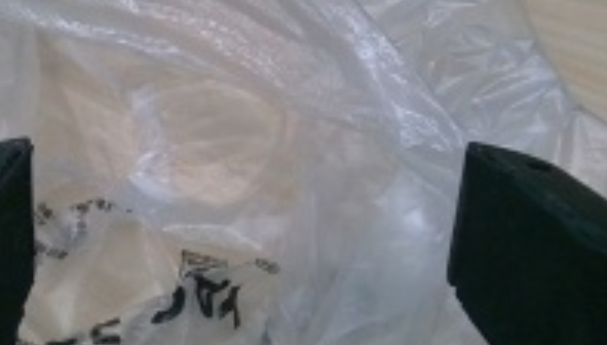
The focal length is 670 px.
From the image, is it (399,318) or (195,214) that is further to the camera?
(195,214)

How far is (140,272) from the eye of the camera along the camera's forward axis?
20.4cm

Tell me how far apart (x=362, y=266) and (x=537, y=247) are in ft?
0.354

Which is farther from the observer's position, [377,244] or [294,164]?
[294,164]

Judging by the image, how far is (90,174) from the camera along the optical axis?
0.718ft

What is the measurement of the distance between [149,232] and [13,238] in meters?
0.129

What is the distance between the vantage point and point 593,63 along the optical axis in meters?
0.265

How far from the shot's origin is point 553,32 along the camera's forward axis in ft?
0.895

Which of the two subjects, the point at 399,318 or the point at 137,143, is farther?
the point at 137,143

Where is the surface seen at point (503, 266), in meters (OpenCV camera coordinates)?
(0.025, 0.012, 0.094)

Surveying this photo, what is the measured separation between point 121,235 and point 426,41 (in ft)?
0.371

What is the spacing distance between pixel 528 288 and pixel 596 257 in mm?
13

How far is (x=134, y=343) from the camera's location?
0.183 metres

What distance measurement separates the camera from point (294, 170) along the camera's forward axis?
0.728ft

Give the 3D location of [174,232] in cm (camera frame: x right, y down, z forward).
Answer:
(-4.2, 1.9, 21.2)

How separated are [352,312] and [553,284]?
10.4 cm

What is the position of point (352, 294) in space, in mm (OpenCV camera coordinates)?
(12, 33, 189)

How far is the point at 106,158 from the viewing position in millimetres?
222

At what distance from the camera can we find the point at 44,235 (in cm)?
20.7

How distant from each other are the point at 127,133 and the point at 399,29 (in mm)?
96

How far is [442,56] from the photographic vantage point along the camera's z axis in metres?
0.214
